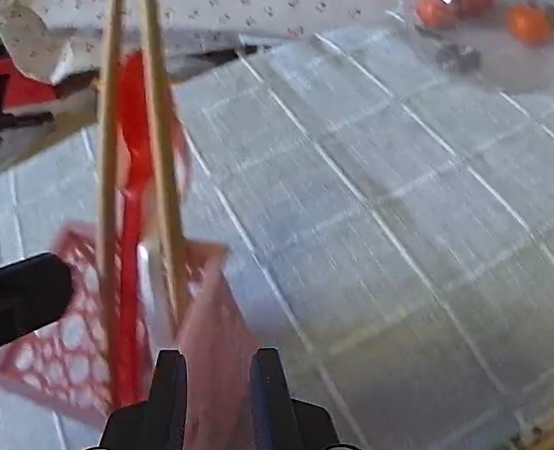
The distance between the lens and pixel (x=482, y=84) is 341 mm.
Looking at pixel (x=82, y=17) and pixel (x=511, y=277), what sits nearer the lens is pixel (x=511, y=277).
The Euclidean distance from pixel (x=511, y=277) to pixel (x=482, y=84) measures 159 mm.
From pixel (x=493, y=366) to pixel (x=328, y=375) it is 84 mm.
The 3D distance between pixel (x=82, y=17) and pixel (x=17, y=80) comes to 275 mm.
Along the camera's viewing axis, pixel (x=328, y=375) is 243 mm out.
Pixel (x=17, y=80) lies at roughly 797 mm from the camera.
